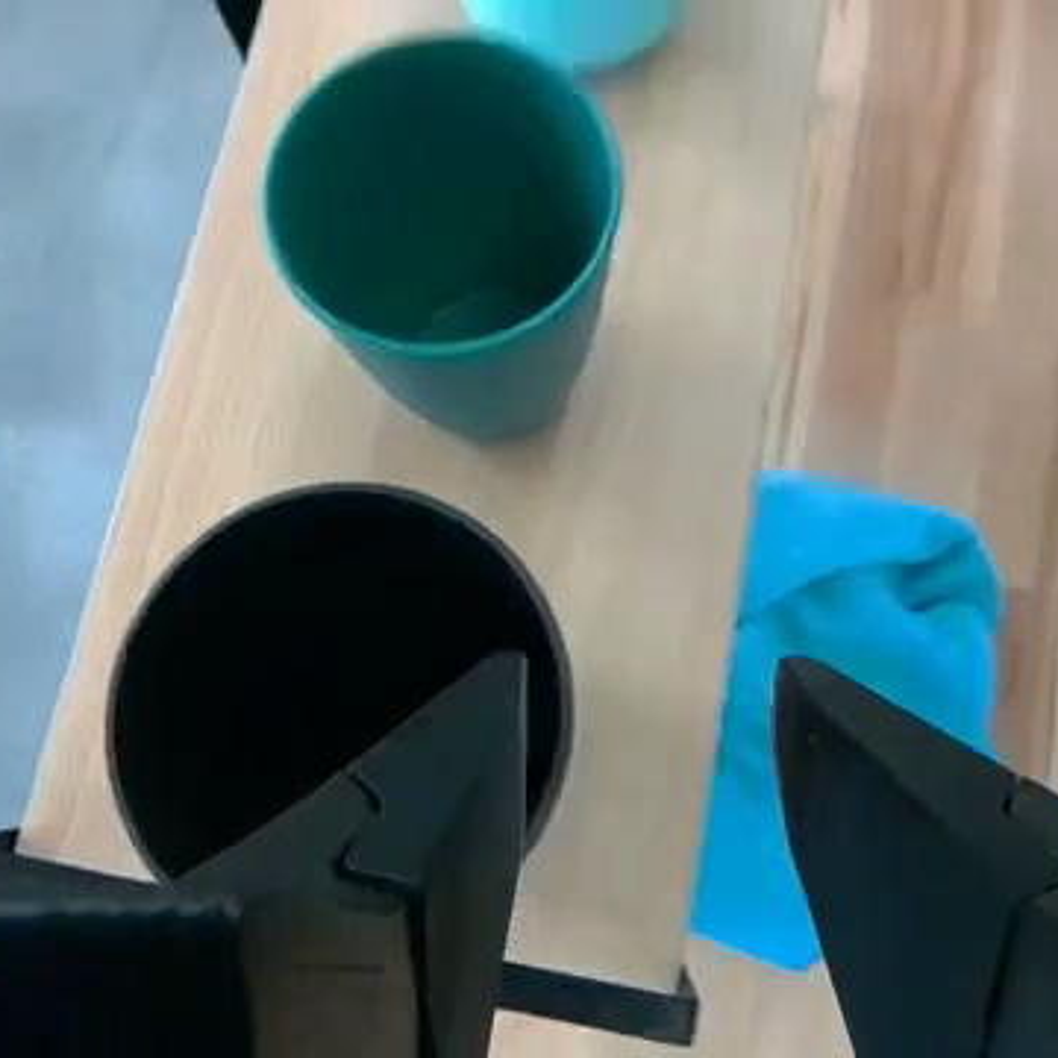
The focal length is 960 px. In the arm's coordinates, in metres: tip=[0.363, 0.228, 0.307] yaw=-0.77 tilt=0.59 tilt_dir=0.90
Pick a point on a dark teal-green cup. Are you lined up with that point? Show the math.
Dark teal-green cup: pixel (442, 218)
Going straight down, the gripper lands at: (657, 744)
Error right in the image ≈ -0.059 m
Error up in the image ≈ 0.145 m
Image right, in the arm's axes = (cos(yaw), sin(yaw)) = (cos(-0.77), sin(-0.77)) = (0.718, -0.696)
Image up, in the arm's axes = (-sin(yaw), cos(yaw)) = (0.696, 0.718)
Move = error right * image right + error up * image up = -0.059 * (0.718, -0.696) + 0.145 * (0.696, 0.718) = (0.059, 0.145) m
New position = tip + move = (0.363, 0.228) + (0.059, 0.145) = (0.422, 0.373) m
Length of the move = sqrt(0.059^2 + 0.145^2) = 0.157 m
Lined up (within 0.02 m)? 0.157 >= 0.02, so no
